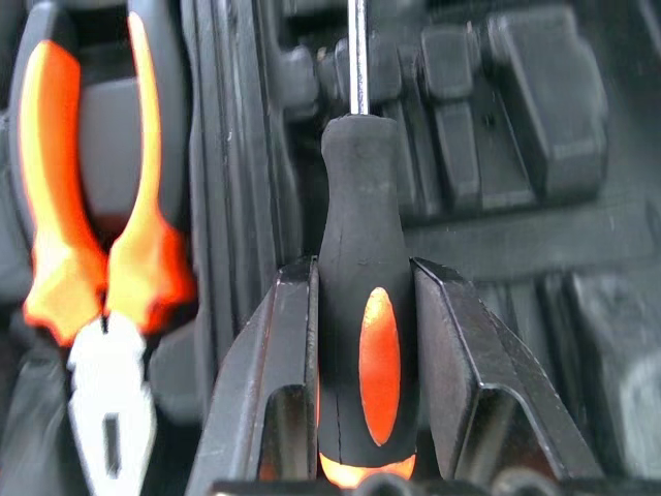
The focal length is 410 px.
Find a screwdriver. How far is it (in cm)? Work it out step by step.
Position in the image: (368, 343)
Opposite edges: (322, 243), (404, 243)
Size in the image = 404 − 322 = 82 px
Physical size ≈ 1.7 cm
Depth = focal length × physical size / size in the image = 410 × 1.7 / 82 = 8.5 cm
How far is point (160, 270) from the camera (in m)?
0.102
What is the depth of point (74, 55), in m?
0.127
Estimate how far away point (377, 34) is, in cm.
12.2
